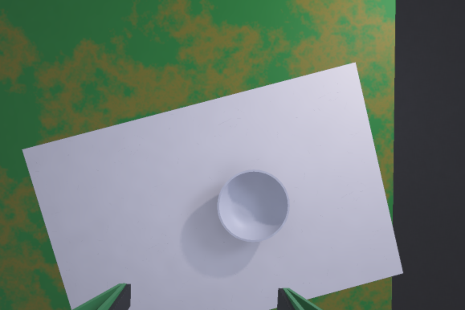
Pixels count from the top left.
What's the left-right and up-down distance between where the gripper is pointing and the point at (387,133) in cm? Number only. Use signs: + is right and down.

29.0, -11.2

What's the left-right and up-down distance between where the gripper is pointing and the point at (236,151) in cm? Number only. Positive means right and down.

4.5, -8.3

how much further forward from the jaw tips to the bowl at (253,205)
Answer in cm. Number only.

29.0

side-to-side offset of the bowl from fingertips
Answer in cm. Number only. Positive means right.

7.2

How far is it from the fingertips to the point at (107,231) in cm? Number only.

34.0

